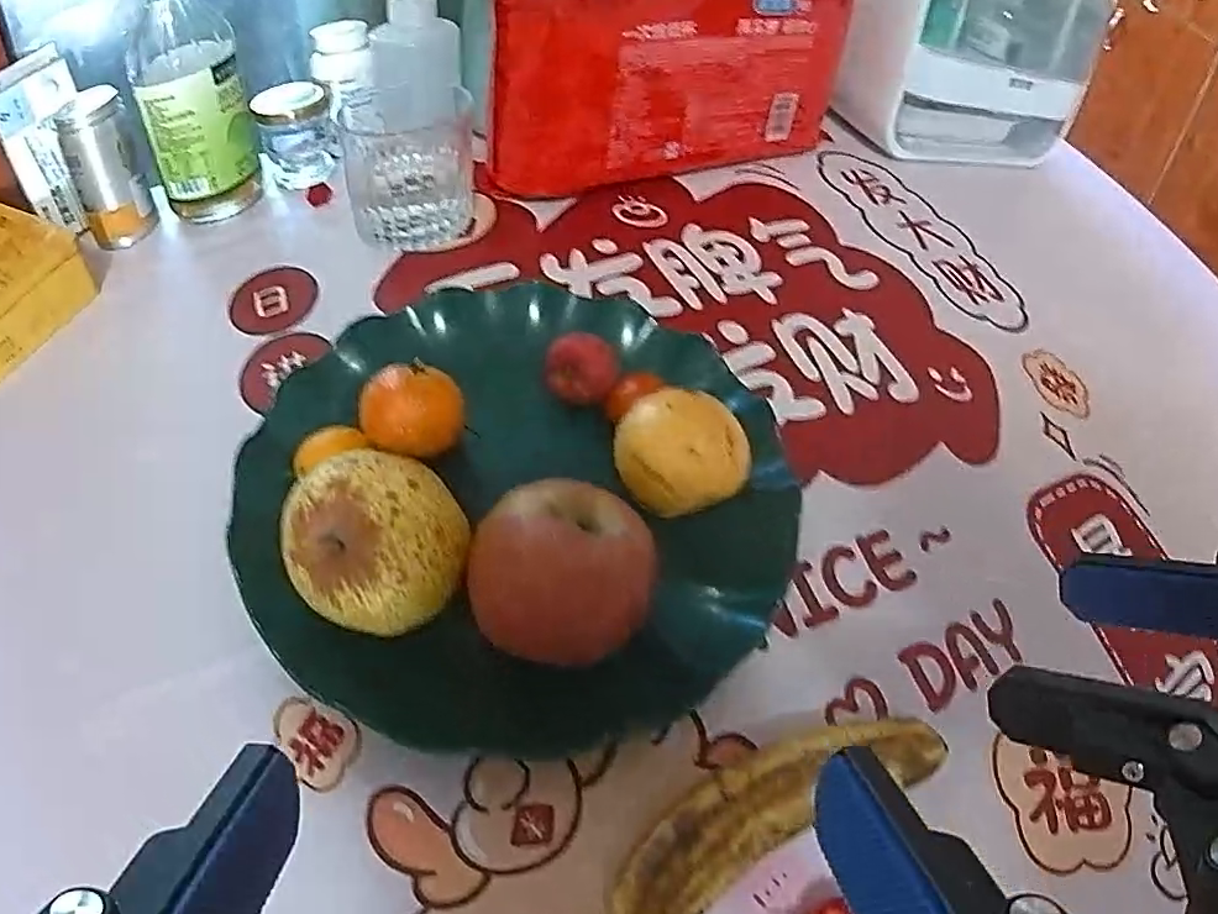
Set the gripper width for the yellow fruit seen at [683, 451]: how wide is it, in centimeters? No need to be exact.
5 centimeters
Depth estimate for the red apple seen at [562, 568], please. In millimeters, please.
252 millimeters
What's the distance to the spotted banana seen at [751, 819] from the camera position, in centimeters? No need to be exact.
23 centimeters
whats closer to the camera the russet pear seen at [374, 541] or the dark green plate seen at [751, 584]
The russet pear
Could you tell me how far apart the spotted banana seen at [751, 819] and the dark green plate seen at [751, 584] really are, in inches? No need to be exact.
4 inches
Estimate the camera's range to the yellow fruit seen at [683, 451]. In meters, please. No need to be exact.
0.29 meters
